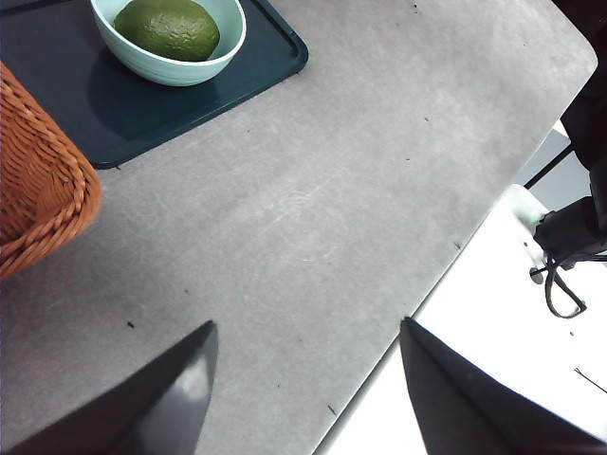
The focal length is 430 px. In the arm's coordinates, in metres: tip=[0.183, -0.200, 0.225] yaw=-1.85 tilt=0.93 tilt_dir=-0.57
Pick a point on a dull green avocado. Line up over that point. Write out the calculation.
Dull green avocado: pixel (168, 27)
Going straight down, the gripper lands at: (203, 414)
Error right in the image ≈ -0.070 m
Error up in the image ≈ 0.274 m
Image right, in the arm's axes = (cos(yaw), sin(yaw)) = (cos(-1.85), sin(-1.85)) = (-0.276, -0.961)
Image up, in the arm's axes = (-sin(yaw), cos(yaw)) = (0.961, -0.276)
Move = error right * image right + error up * image up = -0.070 * (-0.276, -0.961) + 0.274 * (0.961, -0.276) = (0.283, -0.008) m
Goal = tip + move = (0.183, -0.200) + (0.283, -0.008) = (0.466, -0.208) m
Distance to move = sqrt(0.283^2 + (-0.008)^2) = 0.283 m
Lined up before the move (within 0.02 m)? 0.283 >= 0.02, so no
